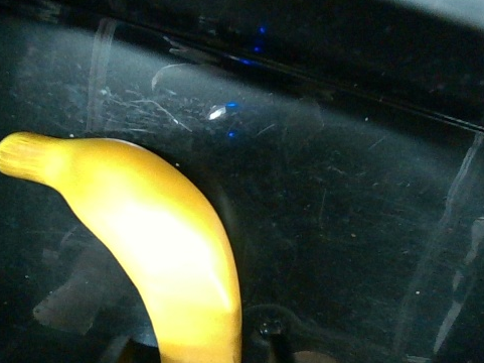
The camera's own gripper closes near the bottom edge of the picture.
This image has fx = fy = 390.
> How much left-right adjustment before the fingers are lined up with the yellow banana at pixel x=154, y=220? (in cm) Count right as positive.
-1.4
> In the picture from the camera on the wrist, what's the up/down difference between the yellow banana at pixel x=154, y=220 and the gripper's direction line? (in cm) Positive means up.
6.0
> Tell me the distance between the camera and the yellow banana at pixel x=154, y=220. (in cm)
13.5
